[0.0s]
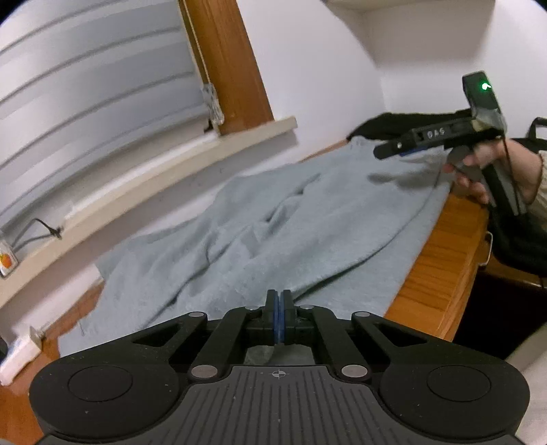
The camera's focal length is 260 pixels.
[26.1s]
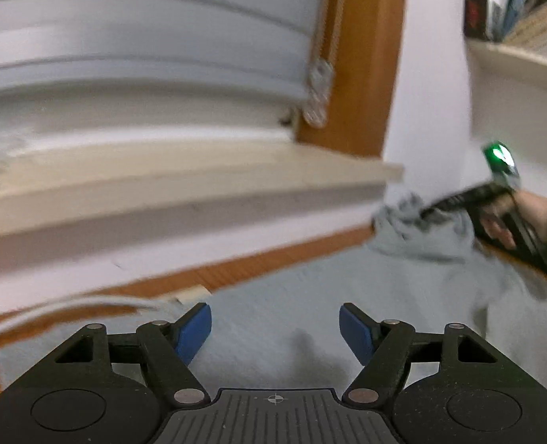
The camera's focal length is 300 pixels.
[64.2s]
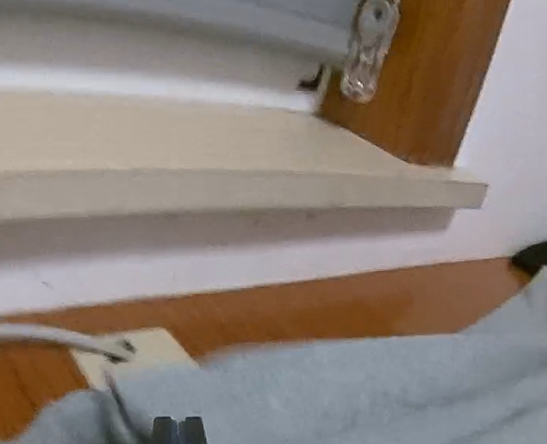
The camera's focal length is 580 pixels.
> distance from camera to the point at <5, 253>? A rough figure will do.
30 cm or so.
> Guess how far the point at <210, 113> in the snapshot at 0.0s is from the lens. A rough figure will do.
Somewhere near 49 cm.
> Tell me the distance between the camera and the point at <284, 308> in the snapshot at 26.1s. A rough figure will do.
24 cm.
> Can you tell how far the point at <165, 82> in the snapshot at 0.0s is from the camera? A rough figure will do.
The camera is 42 cm from the point at <165, 82> in the snapshot at 0.0s.
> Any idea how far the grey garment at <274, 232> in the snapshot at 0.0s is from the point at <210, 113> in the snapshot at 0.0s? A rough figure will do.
Roughly 34 cm in a straight line.
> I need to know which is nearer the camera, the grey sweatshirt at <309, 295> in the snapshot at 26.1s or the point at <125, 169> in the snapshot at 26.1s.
The point at <125, 169> in the snapshot at 26.1s is closer to the camera.
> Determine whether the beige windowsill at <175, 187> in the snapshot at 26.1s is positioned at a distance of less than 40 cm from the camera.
Yes.
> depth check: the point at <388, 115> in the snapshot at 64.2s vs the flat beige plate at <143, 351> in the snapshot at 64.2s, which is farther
The point at <388, 115> in the snapshot at 64.2s is further.
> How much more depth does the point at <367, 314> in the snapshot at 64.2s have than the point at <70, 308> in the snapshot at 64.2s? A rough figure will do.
Something like 12 cm.
